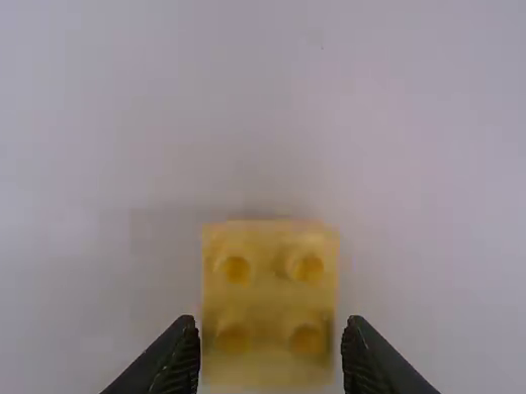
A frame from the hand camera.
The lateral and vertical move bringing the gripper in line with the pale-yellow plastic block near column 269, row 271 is 0mm left and 15mm up.
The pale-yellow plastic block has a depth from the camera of 93mm.
